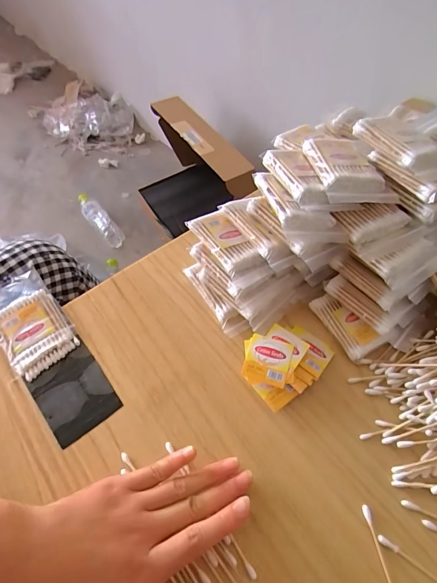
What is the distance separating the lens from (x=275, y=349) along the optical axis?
0.33 metres

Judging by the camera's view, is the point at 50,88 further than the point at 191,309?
Yes

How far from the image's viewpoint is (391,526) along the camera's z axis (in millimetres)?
275

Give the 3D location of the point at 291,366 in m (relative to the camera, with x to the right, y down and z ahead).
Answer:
(0.066, 0.068, 0.321)

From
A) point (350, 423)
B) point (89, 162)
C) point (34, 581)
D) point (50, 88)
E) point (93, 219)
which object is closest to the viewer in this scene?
point (34, 581)

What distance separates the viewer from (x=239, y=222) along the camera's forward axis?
34.3 centimetres

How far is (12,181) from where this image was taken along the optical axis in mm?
1236

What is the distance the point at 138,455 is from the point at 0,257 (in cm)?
28.5

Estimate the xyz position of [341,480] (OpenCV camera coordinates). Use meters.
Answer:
(0.101, 0.156, 0.291)

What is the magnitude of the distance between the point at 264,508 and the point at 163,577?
89mm

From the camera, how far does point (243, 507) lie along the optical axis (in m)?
0.26

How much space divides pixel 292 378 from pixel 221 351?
0.248 feet

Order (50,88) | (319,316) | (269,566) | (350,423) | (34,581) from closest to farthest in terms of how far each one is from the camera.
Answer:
(34,581), (269,566), (350,423), (319,316), (50,88)

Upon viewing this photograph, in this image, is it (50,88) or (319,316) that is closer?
(319,316)

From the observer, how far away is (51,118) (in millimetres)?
1383

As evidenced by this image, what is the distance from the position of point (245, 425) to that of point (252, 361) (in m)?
0.06

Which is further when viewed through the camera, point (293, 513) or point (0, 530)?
point (293, 513)

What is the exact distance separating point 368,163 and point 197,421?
28.2cm

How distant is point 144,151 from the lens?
130.1 centimetres

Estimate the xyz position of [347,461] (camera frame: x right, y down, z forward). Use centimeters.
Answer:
(10.9, 14.4, 30.0)

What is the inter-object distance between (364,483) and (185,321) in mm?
215

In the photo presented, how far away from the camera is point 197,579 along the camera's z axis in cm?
25.5

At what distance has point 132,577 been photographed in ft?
0.74
